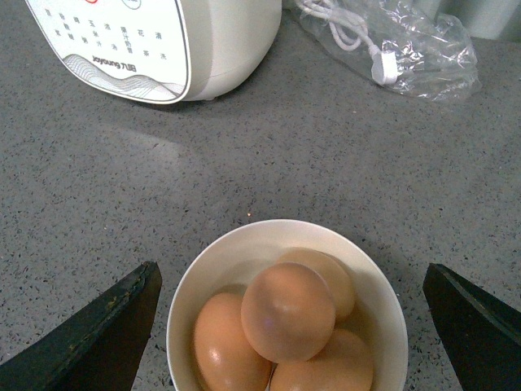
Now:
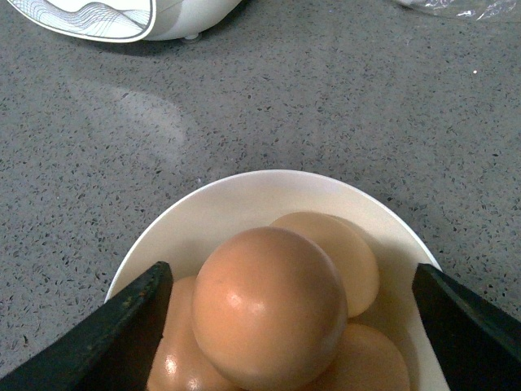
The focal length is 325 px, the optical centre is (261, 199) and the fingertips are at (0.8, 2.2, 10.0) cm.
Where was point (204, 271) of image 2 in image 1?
[252, 289]
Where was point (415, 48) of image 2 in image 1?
[386, 120]
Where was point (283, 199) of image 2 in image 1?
[289, 240]
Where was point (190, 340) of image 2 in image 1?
[225, 337]
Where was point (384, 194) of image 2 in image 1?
[360, 236]
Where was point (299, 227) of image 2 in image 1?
[304, 261]
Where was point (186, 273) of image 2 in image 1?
[215, 292]
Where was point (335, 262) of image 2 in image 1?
[328, 284]
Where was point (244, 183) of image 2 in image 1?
[263, 229]
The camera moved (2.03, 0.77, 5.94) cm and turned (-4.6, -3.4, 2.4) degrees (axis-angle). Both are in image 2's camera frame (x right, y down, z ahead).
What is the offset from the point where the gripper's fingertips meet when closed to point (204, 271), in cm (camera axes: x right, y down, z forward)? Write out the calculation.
In image 1: (252, 289)
Lens distortion: small
Without the rotation = (252, 289) rotated by (4.6, 3.4, -2.4) degrees = (274, 261)
Parallax in x = 274 - 204 = 70 px
Pixels from centre = 274 - 261 = 13 px
Depth = (focal length * move right - pixels from centre * move ahead) / parallax = (325 * 2.03 - 13 * 5.94) / 70 = (659.75 - 77.22) / 70 = 582.53 / 70 = 8.3 cm
Right of the camera = (x - centre x) * depth / focal length = (204 - 261) * 8.3 / 325 = -1.5 cm
Down from the camera = (y - centre y) * depth / focal length = (271 - 199) * 8.3 / 325 = 1.8 cm
From the fingertips = (right, down, depth) - fingertips = (-1.5, 1.8, 8.3) - (0.8, 2.2, 10.0) = (-2.3, -0.4, -1.7) cm
Would closing now pinch that exact spot? maybe
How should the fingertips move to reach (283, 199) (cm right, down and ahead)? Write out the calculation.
In image 1: (289, 240)
Lens distortion: small
Without the rotation = (289, 240) rotated by (4.6, 3.4, -2.4) degrees = (309, 212)
Parallax in x = 309 - 283 = 26 px
Pixels from centre = 309 - 261 = 48 px
Depth = (focal length * move right - pixels from centre * move ahead) / parallax = (325 * 2.03 - 48 * 5.94) / 26 = (659.75 - 285.12) / 26 = 374.63 / 26 = 14.4 cm
Right of the camera = (x - centre x) * depth / focal length = (283 - 261) * 14.4 / 325 = 1.0 cm
Down from the camera = (y - centre y) * depth / focal length = (199 - 199) * 14.4 / 325 = 0.0 cm
From the fingertips = (right, down, depth) - fingertips = (1.0, 0.0, 14.4) - (0.8, 2.2, 10.0) = (0.2, -2.2, 4.4) cm
Would closing now pinch that exact spot? no
